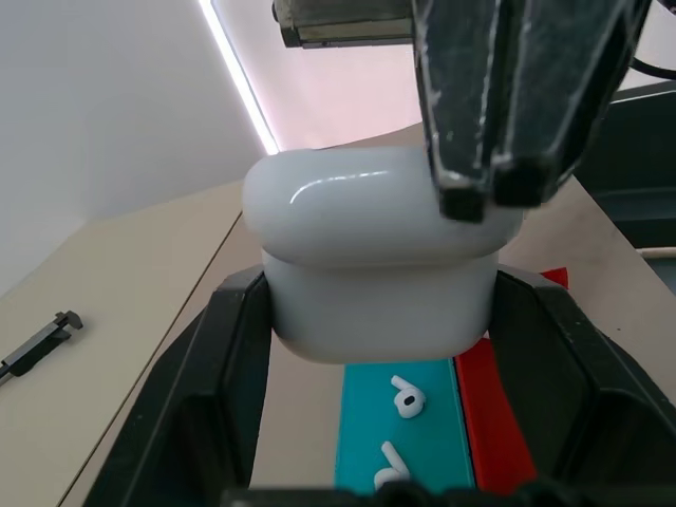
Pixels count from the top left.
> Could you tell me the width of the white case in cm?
4.6
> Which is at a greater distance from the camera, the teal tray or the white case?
teal tray
